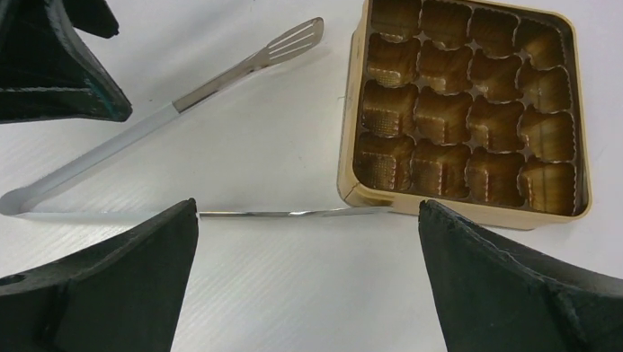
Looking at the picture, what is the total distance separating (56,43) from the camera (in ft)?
0.556

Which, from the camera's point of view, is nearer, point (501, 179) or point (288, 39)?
point (501, 179)

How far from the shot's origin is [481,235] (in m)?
0.104

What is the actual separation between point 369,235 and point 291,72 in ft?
0.528

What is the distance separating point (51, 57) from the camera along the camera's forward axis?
17.7 centimetres

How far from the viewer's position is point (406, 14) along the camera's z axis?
0.328 metres

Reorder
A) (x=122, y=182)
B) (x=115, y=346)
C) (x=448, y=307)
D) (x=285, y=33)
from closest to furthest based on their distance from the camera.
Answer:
(x=115, y=346) < (x=448, y=307) < (x=122, y=182) < (x=285, y=33)

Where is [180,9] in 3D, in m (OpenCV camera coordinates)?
(-0.123, -0.157, 0.358)

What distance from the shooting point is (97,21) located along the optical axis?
0.840ft

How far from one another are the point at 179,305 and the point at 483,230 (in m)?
0.099

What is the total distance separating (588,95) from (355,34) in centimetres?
23.7

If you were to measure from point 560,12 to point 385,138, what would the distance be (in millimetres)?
270

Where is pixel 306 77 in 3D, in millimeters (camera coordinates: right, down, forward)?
(-5, -90, 351)

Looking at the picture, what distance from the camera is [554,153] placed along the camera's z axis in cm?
31.1

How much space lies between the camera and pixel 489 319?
9.2 centimetres

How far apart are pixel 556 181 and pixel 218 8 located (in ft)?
1.083

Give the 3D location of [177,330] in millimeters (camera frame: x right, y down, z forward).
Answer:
(-99, 114, 288)

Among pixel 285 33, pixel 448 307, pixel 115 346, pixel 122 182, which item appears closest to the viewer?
pixel 115 346

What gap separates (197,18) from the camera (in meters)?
0.357

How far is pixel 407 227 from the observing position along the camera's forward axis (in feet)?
1.063

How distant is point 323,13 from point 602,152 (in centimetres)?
29.4

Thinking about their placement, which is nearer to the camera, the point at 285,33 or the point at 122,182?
the point at 122,182

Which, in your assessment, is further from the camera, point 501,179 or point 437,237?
point 501,179
